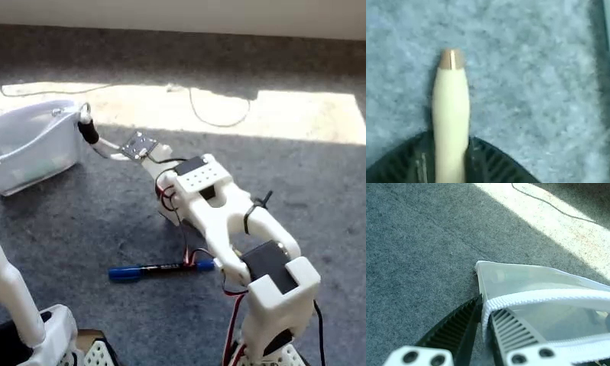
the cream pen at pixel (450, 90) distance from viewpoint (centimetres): 11
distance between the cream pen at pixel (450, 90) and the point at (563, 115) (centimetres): 4
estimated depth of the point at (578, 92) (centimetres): 12
